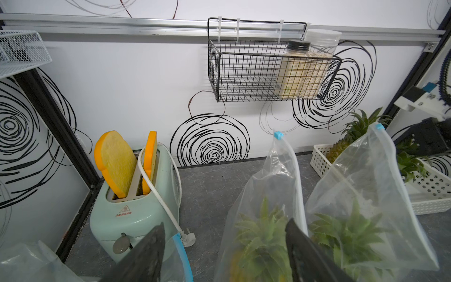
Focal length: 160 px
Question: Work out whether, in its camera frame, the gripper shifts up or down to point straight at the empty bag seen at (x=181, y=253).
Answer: down

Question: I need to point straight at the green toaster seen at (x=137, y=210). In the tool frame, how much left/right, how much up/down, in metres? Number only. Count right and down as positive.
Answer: (-0.153, 0.136)

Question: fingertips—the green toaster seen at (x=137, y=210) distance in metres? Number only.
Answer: 0.245

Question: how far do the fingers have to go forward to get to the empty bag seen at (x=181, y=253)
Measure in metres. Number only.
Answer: 0.115

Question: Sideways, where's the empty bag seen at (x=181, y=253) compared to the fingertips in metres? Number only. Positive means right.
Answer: -0.081

